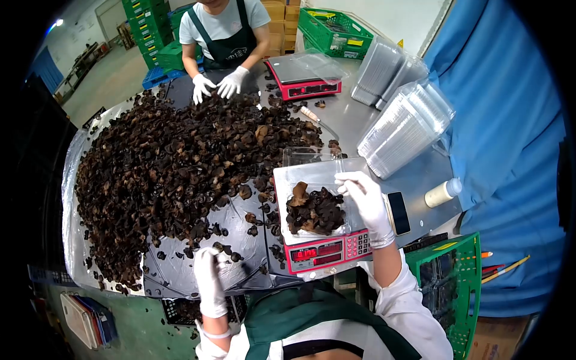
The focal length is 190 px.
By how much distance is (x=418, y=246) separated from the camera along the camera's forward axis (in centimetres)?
57.7

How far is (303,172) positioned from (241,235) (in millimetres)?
270

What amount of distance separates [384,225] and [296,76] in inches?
26.94

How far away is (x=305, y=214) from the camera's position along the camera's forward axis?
452 mm

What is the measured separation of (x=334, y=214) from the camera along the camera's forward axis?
42.2 cm

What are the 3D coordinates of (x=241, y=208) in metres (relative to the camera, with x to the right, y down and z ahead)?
(-0.155, 0.077, 0.584)

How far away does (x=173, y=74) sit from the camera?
6.210 feet

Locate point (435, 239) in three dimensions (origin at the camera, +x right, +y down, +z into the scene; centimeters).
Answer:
(63.7, 23.8, 59.2)

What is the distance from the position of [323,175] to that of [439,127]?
0.40m

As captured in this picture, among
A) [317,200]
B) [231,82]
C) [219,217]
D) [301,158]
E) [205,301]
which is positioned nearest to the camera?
[205,301]

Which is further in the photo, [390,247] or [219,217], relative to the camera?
[219,217]

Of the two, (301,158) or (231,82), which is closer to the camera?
(301,158)

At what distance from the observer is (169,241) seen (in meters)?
0.53

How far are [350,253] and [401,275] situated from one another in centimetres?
21.0

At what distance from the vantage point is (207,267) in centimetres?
32.8

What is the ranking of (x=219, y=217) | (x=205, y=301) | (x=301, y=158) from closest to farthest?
1. (x=205, y=301)
2. (x=219, y=217)
3. (x=301, y=158)

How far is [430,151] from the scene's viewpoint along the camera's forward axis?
798 millimetres

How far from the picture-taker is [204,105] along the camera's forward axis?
2.272 ft

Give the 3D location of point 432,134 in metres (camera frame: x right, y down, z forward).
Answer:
(0.370, -0.130, 0.357)

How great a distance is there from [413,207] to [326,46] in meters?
1.07

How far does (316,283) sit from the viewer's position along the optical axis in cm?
52.5

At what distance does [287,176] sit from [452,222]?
3.839 feet

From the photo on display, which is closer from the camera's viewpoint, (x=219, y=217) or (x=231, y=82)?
(x=219, y=217)
